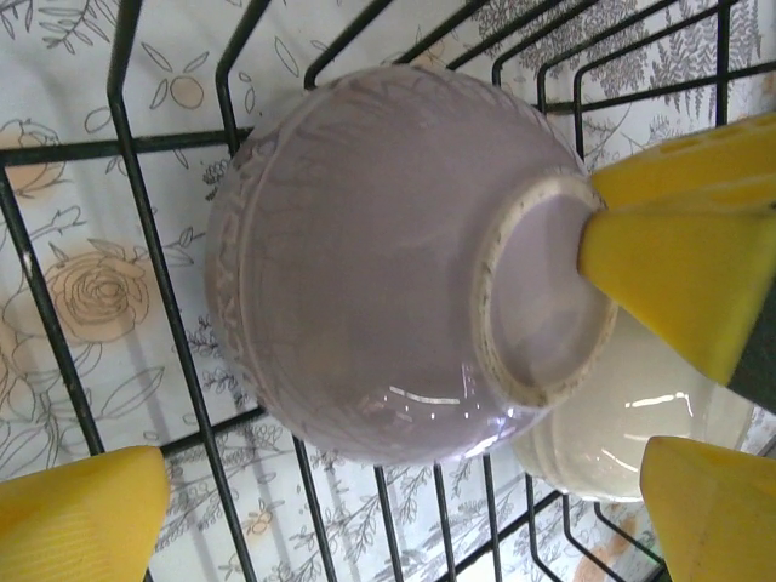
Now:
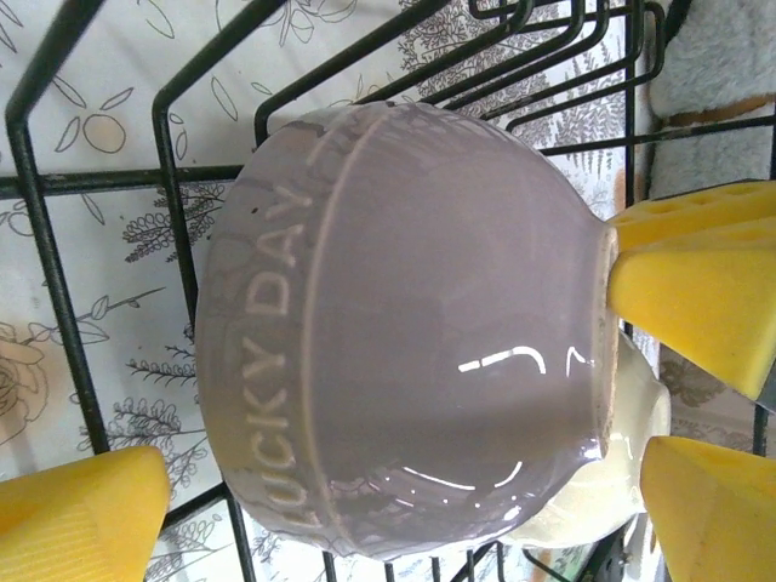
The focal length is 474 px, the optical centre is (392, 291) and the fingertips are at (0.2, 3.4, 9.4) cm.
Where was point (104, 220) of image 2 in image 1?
[188, 164]
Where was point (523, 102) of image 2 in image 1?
[599, 36]
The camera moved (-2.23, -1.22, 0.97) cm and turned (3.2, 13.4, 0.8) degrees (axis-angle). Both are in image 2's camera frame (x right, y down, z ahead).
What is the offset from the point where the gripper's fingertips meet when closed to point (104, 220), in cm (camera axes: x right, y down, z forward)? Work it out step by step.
In image 1: (188, 164)
Lens distortion: small
With the camera's turn undone = (188, 164) rotated by (-3.2, -13.4, -0.8) degrees = (41, 180)
Disparity in x = 41 - 104 = -63 px
Pixels from centre = 41 - 392 = -351 px
Depth = (focal length · move right - pixels from centre · move ahead) / disparity = (474 · (-2.23) - (-351) · 0.97) / (-63) = (-1057.02 - (-340.47)) / (-63) = -716.55 / (-63) = 11.4 cm
Right of the camera = (x - centre x) · depth / focal length = (104 - 392) · 11.4 / 474 = -6.9 cm
Down from the camera = (y - centre y) · depth / focal length = (220 - 291) · 11.4 / 474 = -1.7 cm
From the fingertips = (right, down, depth) - fingertips = (-6.9, -1.7, 11.4) - (0.2, 3.4, 9.4) = (-7.1, -5.1, 2.0) cm
If I closed now, would that point be between the fingertips? no
